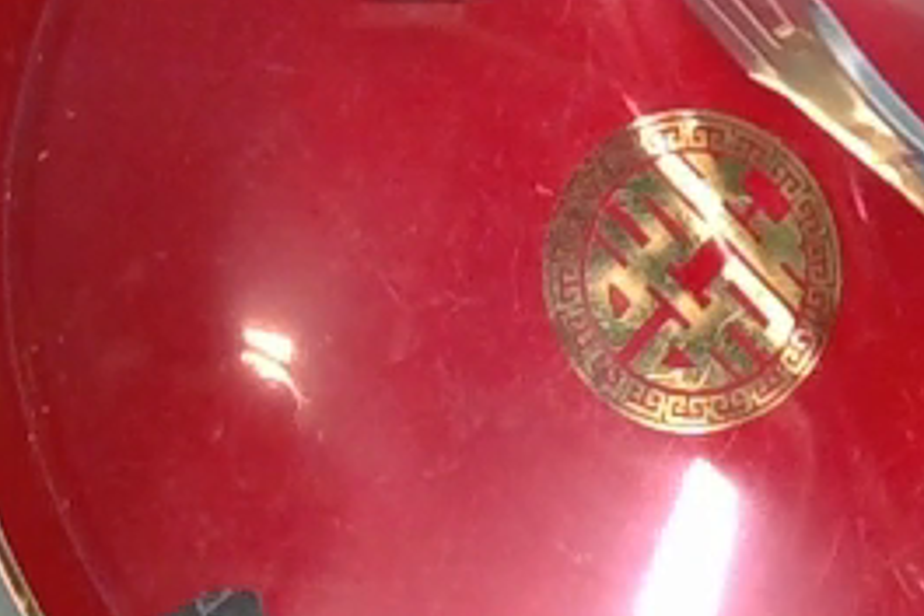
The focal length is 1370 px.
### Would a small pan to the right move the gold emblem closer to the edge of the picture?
no

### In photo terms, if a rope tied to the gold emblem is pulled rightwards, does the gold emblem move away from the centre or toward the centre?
away from the centre

